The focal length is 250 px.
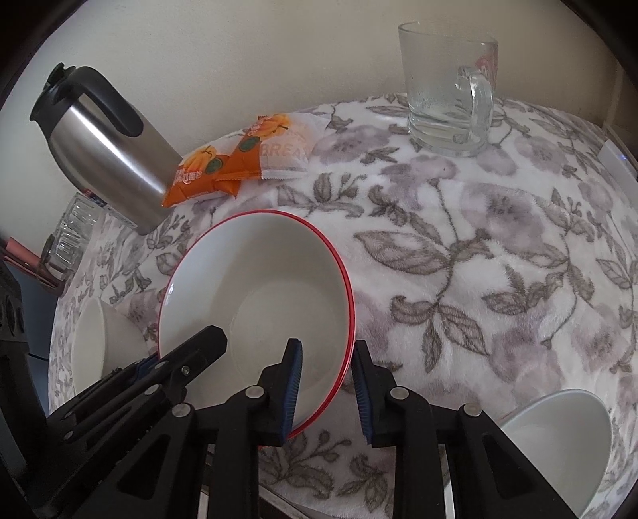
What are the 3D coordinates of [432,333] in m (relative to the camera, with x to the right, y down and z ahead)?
(0.066, 0.032, 0.136)

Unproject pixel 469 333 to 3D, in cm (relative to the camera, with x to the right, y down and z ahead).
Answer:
(8.9, 3.1, 12.8)

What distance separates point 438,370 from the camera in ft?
0.42

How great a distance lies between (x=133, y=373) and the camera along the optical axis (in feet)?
0.34

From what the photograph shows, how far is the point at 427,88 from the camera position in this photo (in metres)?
0.13

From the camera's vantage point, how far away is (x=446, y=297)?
0.453 feet

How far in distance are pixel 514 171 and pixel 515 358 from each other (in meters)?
0.16

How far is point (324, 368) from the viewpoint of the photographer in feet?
0.46

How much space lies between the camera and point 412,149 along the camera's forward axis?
0.19 meters

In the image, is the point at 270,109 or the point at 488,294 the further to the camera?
the point at 270,109

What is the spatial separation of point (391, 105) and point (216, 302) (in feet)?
0.91

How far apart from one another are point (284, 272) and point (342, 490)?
0.492 ft

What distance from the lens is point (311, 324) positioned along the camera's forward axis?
15.2 cm

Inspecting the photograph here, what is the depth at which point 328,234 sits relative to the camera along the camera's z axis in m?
0.17

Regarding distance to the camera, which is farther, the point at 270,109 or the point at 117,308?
the point at 270,109

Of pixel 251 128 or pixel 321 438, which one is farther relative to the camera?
pixel 251 128

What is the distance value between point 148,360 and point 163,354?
11 mm

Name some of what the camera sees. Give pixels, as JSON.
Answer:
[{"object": "glass mug", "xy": [447, 84]}, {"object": "pale round bowl", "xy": [558, 443]}]
